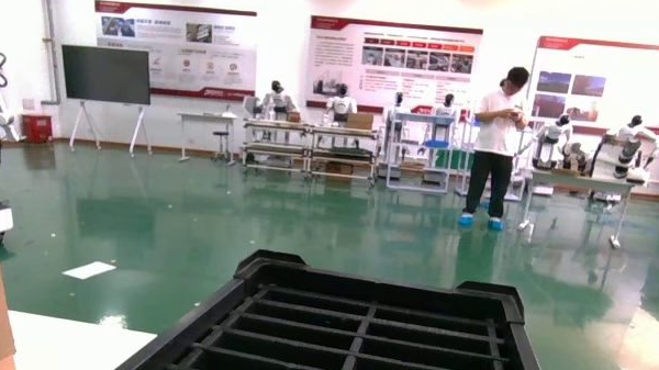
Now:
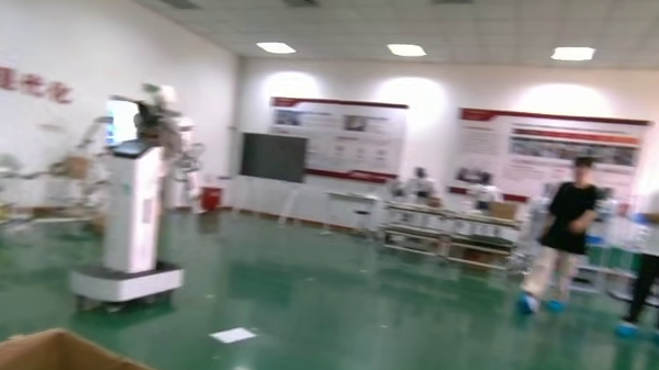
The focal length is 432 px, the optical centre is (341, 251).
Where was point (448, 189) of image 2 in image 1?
[307, 103]
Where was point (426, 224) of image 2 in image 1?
[288, 140]
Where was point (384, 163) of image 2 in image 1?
[239, 78]
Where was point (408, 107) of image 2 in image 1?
[255, 14]
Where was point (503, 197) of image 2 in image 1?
[360, 108]
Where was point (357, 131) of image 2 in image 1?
[203, 42]
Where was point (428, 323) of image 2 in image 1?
[297, 234]
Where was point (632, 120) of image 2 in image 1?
[469, 28]
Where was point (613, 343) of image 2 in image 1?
[458, 233]
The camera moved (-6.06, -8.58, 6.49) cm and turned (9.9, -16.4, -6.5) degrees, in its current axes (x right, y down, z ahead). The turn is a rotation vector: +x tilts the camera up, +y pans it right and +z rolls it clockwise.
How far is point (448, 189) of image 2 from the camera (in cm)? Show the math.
Same point in image 1: (307, 103)
Lens distortion: small
With the camera's turn undone = (307, 103) rotated by (-9.9, 16.4, 6.5) degrees = (444, 185)
Parallax in x = 444 - 448 = -4 px, too small to triangulate
Depth by eye ≈ 668.7 cm
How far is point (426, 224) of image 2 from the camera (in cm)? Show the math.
Same point in image 1: (288, 140)
Lens distortion: small
With the camera's turn undone = (288, 140) rotated by (-9.9, 16.4, 6.5) degrees = (421, 218)
Parallax in y = 218 - 224 = -6 px, too small to triangulate
Depth by eye ≈ 649.6 cm
